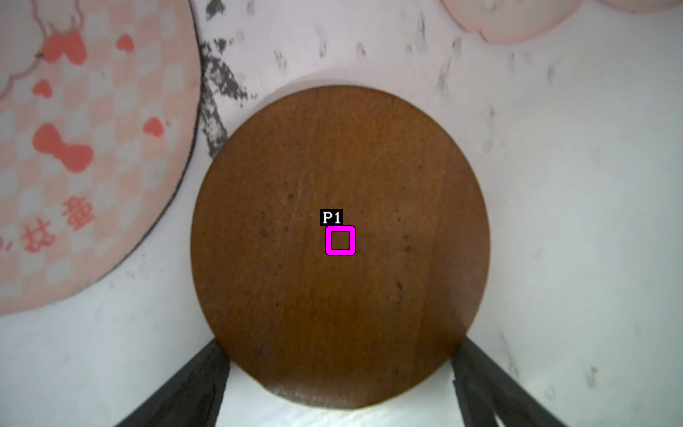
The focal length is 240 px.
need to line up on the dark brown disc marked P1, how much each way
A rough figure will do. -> 1 millimetre right, then 40 millimetres up
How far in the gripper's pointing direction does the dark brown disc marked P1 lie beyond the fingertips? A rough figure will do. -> 10 millimetres
